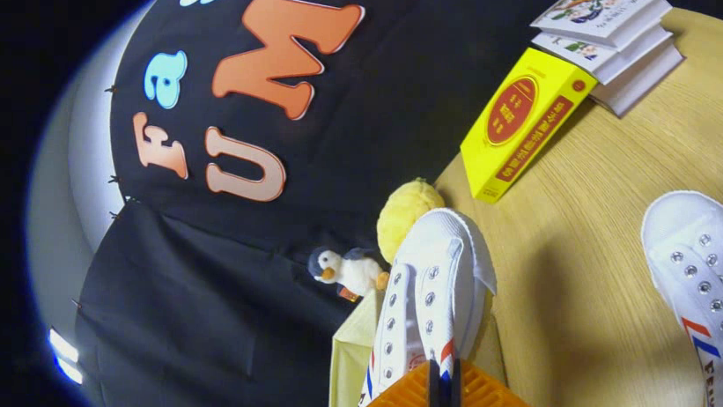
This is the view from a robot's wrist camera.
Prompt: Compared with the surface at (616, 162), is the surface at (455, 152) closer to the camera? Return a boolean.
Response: false

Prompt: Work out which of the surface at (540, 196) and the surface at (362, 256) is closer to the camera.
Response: The closer one is the surface at (540, 196).

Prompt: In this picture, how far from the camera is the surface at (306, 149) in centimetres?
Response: The camera is 79.4 centimeters from the surface at (306, 149).

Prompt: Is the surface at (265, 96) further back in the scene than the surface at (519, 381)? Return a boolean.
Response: true

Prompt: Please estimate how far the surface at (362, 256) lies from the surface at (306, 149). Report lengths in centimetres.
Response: It's about 37.1 centimeters.

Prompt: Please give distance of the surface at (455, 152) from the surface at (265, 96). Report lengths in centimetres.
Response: Best guess: 53.2 centimeters.

